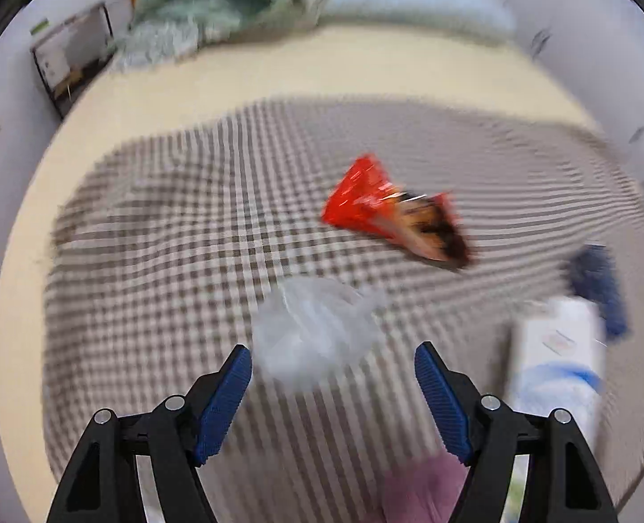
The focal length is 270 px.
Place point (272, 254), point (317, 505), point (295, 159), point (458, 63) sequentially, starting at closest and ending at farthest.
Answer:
point (317, 505) → point (272, 254) → point (295, 159) → point (458, 63)

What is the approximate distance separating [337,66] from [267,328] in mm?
478

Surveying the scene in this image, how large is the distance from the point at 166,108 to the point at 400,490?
21.50 inches

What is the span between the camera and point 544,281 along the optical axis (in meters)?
0.23

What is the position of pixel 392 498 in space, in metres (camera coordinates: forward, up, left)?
(0.138, -0.168, -0.049)

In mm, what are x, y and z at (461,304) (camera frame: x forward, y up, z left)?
(214, -36, -120)

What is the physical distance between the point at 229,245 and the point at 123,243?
4.25 inches

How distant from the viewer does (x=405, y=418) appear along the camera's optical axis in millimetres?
170

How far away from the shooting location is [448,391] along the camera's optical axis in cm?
7.2

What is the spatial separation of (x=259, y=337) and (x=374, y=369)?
87 mm

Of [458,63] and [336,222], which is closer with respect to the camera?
[336,222]

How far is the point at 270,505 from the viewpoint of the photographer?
0.442 ft

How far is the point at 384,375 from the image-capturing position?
18.5 cm

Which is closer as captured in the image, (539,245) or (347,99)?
(539,245)

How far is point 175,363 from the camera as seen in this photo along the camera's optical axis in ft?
0.58

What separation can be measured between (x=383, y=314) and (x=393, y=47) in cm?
66.4

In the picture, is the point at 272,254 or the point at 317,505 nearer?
the point at 317,505

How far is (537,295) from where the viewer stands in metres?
0.22

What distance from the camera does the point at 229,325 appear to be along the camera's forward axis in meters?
0.20

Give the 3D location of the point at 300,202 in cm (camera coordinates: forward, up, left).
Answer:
(25.1, 5.4, 2.0)

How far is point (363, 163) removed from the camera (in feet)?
0.85

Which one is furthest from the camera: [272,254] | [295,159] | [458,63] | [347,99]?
[458,63]

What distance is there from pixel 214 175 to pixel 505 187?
34.8 cm
